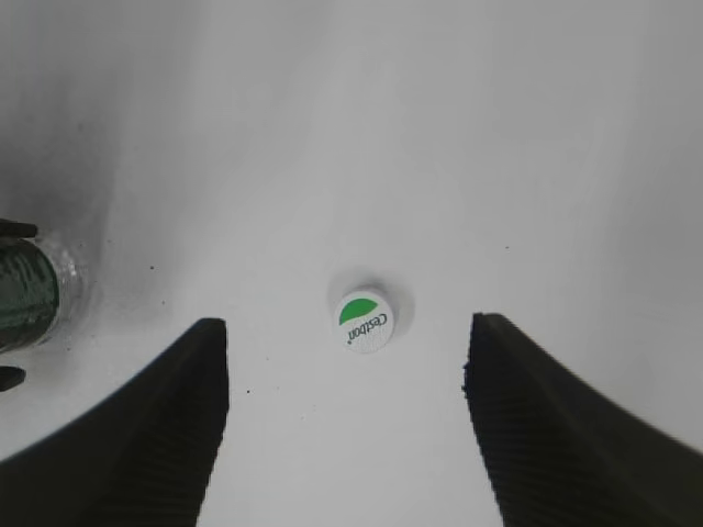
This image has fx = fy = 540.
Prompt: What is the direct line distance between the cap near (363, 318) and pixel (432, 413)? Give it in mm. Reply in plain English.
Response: 63 millimetres or so.

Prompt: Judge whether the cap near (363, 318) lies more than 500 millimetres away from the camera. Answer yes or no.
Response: no

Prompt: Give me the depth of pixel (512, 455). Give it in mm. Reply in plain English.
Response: It's roughly 95 millimetres from the lens.

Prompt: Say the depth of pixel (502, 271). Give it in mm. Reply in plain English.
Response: 277 millimetres or so.

